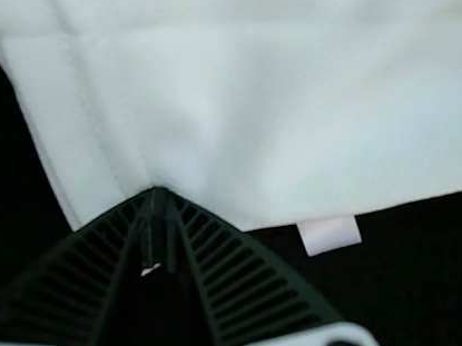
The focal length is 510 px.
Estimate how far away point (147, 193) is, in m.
0.13
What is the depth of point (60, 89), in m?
0.14
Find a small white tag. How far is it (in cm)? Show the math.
Position in the image: (328, 235)
Edges: (302, 240), (357, 225)
Span in the image = sqrt((357 - 302)^2 + (240 - 225)^2) = 57 px
Actual span ≈ 1.7 cm
Distance from the camera = focal length * actual span / span in the image = 510 * 1.7 / 57 = 15.2 cm
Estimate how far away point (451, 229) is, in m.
0.15
